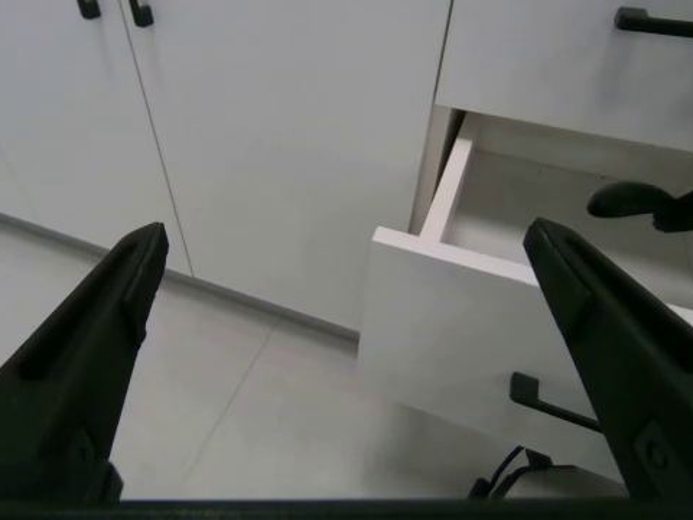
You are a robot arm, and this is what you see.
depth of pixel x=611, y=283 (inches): 4.2
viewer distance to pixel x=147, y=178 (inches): 27.8
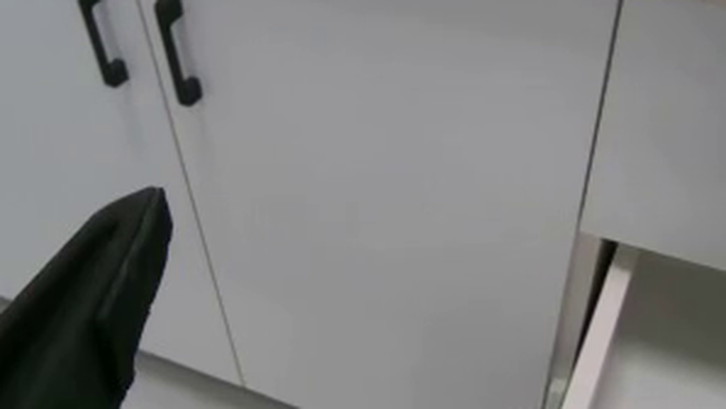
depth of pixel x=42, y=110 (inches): 32.1
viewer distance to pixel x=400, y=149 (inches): 25.3
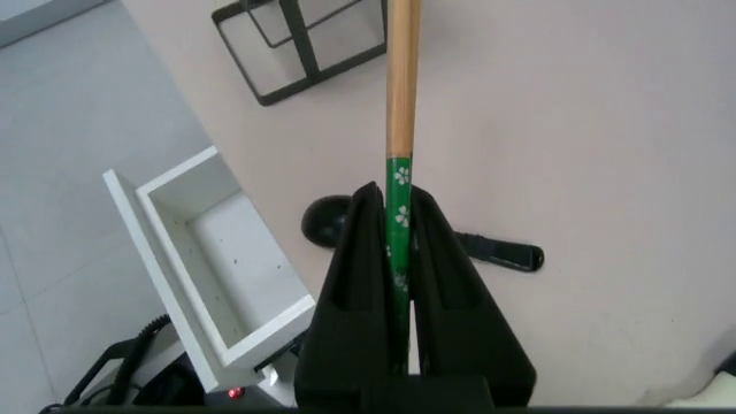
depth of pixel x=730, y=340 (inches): 9.2
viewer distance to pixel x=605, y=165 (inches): 11.1
